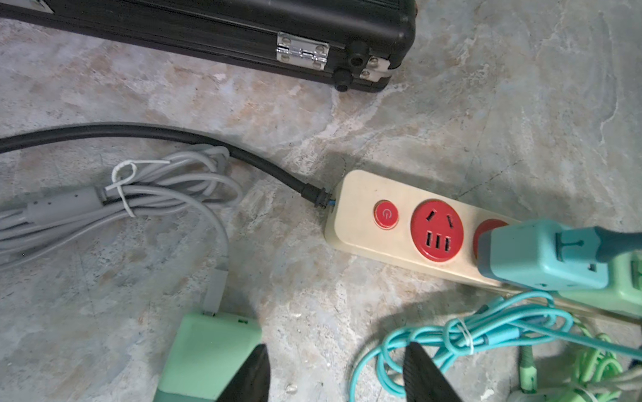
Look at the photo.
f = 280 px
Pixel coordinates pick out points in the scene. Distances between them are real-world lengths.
Between the point at column 108, row 126 and the point at column 443, row 52, the distance is 11 inches.
The depth of the point at column 443, row 52 is 10 inches.
From the viewpoint, the point at column 601, row 196 is farther than the point at column 539, row 254 by approximately 4 inches.
The distance from the camera to the point at column 108, row 126 is 7 inches.
The distance of the point at column 539, row 254 from the point at column 601, row 196 is about 8 inches.
Relative to the camera, the point at column 104, row 380 sits at a depth of 6 inches.
